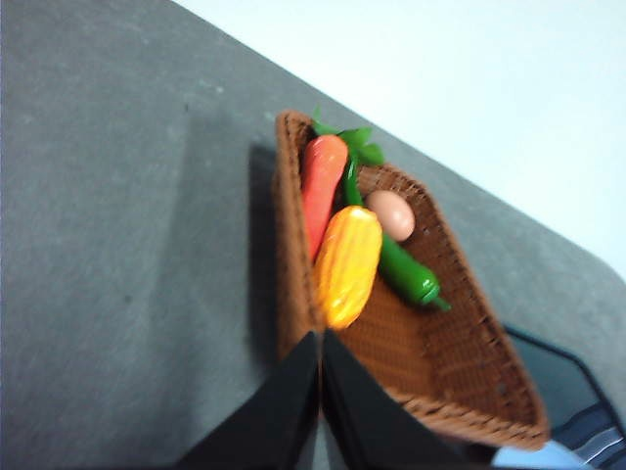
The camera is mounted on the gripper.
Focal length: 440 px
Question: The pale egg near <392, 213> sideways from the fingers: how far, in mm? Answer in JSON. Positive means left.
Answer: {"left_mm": -72}

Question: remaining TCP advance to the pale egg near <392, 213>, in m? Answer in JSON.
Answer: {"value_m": 0.322}

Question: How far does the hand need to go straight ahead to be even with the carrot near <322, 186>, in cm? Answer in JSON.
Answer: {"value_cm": 25.5}

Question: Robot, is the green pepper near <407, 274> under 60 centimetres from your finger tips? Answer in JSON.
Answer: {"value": true}

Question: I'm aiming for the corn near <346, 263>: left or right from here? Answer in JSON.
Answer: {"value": "right"}

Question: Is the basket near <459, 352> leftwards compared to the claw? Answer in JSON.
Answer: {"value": false}

